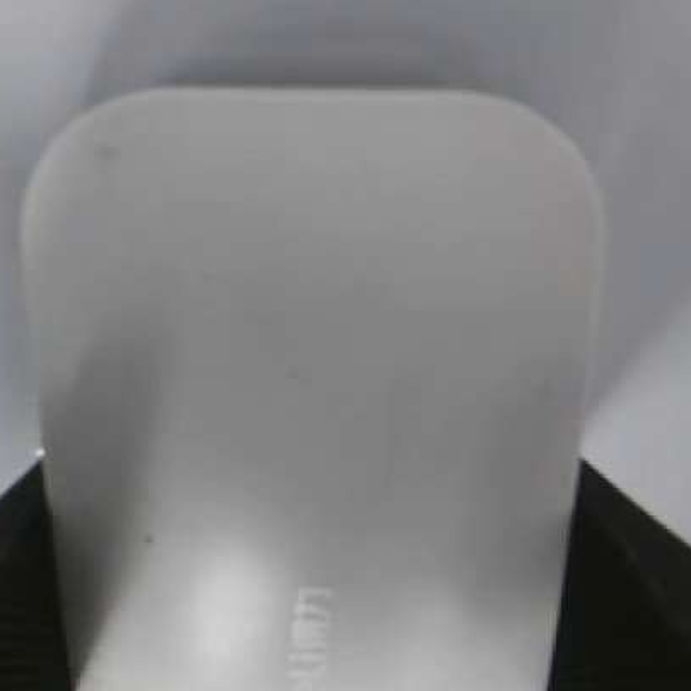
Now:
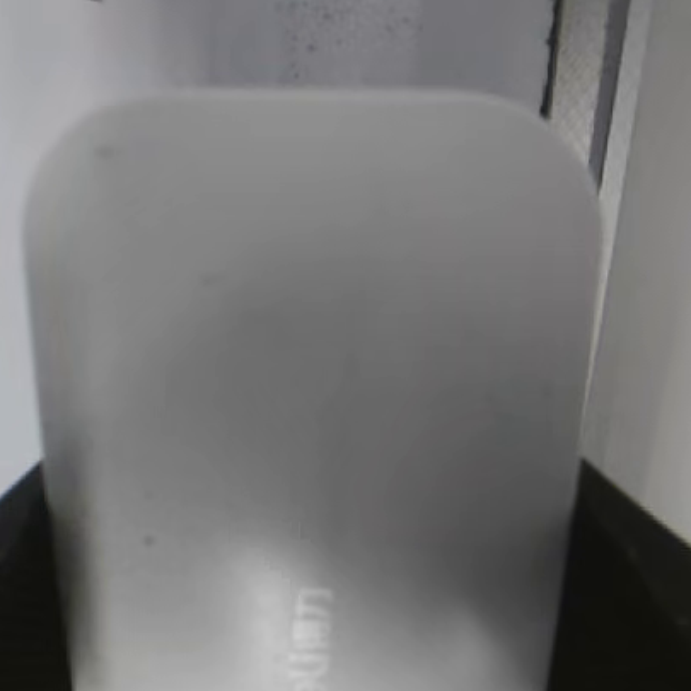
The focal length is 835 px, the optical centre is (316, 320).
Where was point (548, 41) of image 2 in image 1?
out of view
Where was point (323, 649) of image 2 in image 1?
moved
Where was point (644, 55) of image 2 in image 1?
out of view
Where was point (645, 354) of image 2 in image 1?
out of view
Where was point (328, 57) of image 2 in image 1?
out of view
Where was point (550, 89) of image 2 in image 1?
out of view
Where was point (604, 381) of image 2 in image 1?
out of view
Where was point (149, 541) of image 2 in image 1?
moved
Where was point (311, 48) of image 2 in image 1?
out of view
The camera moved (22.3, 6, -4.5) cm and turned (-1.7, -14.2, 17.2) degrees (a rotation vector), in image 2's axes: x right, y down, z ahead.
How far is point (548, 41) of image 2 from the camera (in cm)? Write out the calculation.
In image 1: out of view, so can't triangulate
Depth by eye ≈ 17.7 cm
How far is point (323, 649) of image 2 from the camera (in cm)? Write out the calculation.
In image 1: it moved, so can't triangulate
Depth by eye ≈ 10.6 cm
